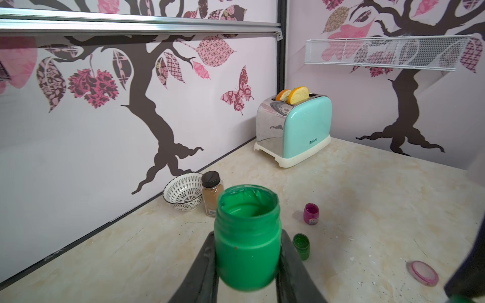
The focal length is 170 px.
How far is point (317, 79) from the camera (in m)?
0.763
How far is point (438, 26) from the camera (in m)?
0.491
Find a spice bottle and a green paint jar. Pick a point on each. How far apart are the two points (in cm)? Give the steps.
Spice bottle: at (213, 187), depth ≈ 38.5 cm
Green paint jar: at (248, 223), depth ≈ 6.7 cm
Difference in the image plane ≈ 9.5 cm
Depth difference = 38.5 - 6.7 = 31.8 cm
Distance = sqrt(difference in the image plane^2 + depth difference^2) = sqrt(9.5^2 + 31.8^2) = 33.2 cm
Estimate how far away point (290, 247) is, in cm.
8.1
